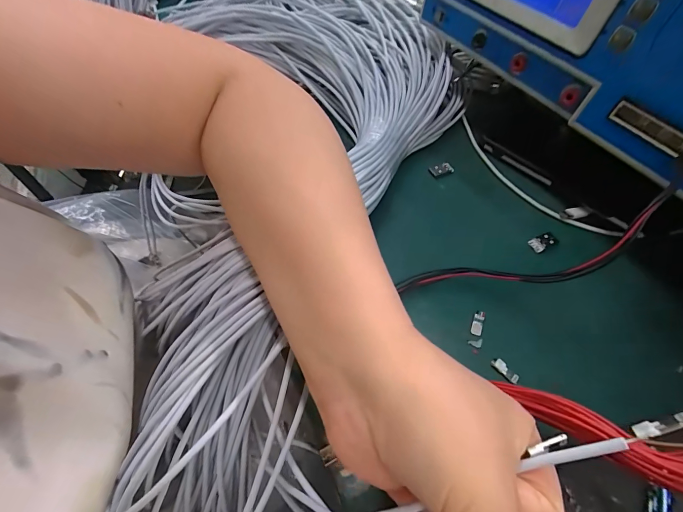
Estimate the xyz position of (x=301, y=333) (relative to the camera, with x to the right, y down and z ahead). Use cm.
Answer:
(-1.7, 3.3, 14.4)

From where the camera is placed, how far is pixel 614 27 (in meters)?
0.20

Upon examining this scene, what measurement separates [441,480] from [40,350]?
0.676ft

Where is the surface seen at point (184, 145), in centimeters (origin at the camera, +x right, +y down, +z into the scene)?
(-9.3, -6.6, 20.1)

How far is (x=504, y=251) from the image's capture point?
10.55 inches

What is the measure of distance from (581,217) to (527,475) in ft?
0.73

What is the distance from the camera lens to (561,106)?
24.7cm

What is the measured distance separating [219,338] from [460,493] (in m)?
0.14

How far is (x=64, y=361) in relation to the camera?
0.19 m

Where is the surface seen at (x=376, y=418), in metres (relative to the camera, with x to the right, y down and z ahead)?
(0.012, 0.058, 0.119)

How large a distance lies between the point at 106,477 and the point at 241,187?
187 millimetres

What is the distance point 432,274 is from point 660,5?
0.19 metres

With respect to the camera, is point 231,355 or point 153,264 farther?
point 153,264

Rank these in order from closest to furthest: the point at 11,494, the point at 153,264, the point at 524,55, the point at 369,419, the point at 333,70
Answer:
the point at 369,419
the point at 11,494
the point at 524,55
the point at 333,70
the point at 153,264

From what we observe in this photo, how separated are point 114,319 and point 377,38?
0.35 m

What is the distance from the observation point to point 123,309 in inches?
9.52

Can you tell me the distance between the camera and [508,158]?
1.012 feet

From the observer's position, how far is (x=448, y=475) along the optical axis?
106mm

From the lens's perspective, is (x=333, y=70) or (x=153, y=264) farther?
(x=153, y=264)

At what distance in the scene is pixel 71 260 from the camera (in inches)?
8.55

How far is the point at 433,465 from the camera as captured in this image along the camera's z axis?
10.8cm

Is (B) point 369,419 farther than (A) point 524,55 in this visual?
No

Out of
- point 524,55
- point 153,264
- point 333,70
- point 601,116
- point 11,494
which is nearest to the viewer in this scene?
point 11,494
